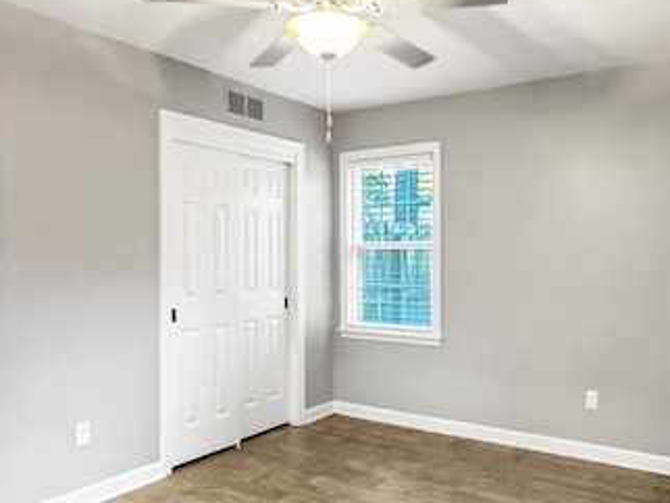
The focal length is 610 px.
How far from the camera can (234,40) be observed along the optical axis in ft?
11.5

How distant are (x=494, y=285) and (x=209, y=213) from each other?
198cm

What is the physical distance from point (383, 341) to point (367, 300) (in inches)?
16.2

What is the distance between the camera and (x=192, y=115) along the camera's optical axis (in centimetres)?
392

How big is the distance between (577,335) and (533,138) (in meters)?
1.34

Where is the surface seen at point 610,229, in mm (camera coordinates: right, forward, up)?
(1741, 3783, 124)

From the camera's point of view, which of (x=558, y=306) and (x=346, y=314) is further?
(x=346, y=314)

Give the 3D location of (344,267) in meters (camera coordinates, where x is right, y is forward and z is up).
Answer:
(0.09, 5.05, -0.15)

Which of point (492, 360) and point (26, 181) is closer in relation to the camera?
point (26, 181)

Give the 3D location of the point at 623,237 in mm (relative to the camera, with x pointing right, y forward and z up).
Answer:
(1800, 3729, 72)

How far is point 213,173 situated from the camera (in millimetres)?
4116

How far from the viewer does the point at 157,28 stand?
336 centimetres

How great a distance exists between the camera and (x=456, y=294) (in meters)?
4.42

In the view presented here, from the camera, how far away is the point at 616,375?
3.69 metres

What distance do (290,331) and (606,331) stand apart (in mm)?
2289

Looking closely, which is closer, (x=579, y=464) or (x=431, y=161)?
(x=579, y=464)

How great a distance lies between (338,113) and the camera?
16.7ft

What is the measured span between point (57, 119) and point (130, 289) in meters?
0.92

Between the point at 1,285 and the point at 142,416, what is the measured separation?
1084mm

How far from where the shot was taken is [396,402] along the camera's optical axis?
15.4 feet

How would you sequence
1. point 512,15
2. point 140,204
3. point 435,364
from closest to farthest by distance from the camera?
point 512,15, point 140,204, point 435,364

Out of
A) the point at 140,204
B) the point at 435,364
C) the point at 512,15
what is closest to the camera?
the point at 512,15

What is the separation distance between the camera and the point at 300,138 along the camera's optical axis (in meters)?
4.77
